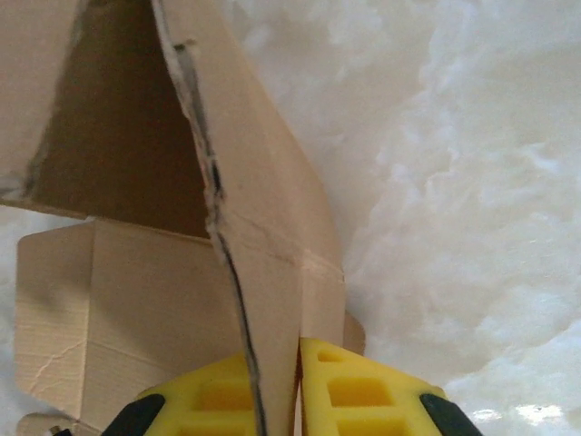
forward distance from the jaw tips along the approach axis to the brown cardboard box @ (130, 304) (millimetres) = 106
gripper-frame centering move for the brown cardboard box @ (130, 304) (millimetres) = 98 to the left and 68 down
